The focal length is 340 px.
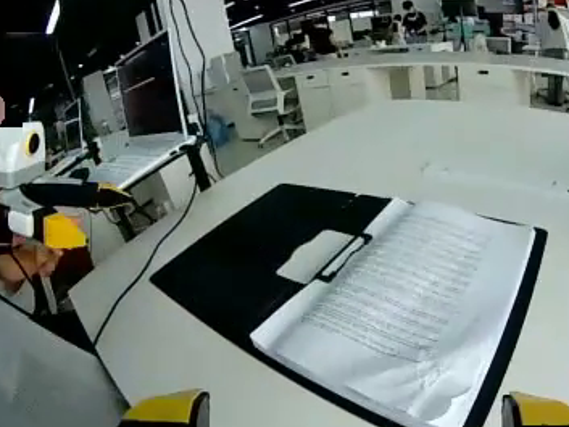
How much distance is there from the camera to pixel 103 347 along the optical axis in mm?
386

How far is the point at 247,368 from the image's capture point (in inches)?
11.83

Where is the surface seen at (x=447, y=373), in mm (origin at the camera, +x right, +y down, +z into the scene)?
(122, 122, 217)

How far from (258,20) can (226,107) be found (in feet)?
8.154

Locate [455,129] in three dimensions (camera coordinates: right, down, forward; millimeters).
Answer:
(406, -216, 741)

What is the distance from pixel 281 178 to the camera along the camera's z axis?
70.8 cm

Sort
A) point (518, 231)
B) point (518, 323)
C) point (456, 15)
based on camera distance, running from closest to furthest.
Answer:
point (518, 323) < point (518, 231) < point (456, 15)

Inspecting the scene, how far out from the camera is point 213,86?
13.087 feet

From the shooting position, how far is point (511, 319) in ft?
0.818

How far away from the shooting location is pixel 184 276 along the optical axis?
0.476 meters

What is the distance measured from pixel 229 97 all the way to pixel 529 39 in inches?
157.02

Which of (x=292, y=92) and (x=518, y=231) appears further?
(x=292, y=92)

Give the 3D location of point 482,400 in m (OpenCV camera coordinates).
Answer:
(0.146, 0.141, 0.196)

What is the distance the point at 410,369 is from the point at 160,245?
0.490m

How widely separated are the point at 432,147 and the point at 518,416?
2.253 ft

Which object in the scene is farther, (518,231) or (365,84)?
(365,84)

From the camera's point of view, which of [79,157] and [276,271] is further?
[79,157]

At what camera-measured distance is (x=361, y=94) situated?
2598 mm

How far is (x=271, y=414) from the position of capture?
0.248m

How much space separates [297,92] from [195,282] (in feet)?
10.239

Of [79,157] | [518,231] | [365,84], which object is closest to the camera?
[518,231]

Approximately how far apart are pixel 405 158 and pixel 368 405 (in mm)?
526

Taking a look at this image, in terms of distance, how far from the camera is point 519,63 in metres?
1.860
